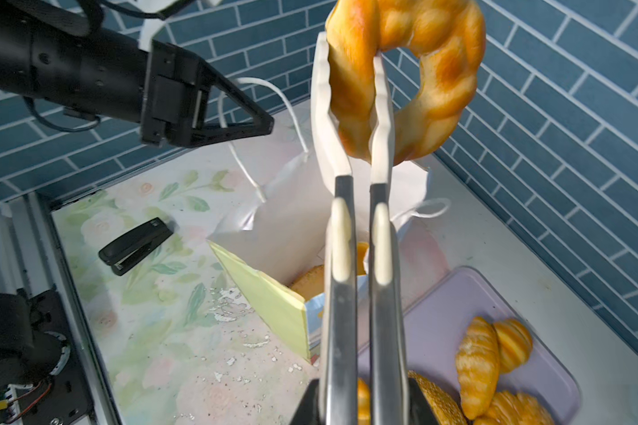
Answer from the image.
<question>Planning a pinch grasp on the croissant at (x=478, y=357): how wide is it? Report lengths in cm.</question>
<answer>6.1 cm</answer>
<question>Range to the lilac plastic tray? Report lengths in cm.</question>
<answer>55.8 cm</answer>
